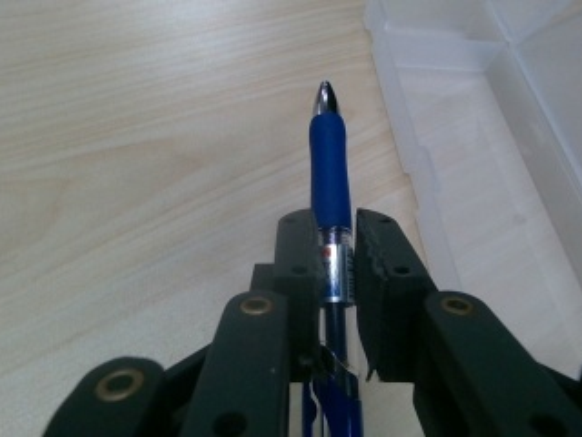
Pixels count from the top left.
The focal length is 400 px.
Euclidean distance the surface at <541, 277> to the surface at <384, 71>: 124 mm.
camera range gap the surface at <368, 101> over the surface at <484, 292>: 45 mm.
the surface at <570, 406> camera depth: 49 mm.
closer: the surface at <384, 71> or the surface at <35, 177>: The surface at <35, 177>.
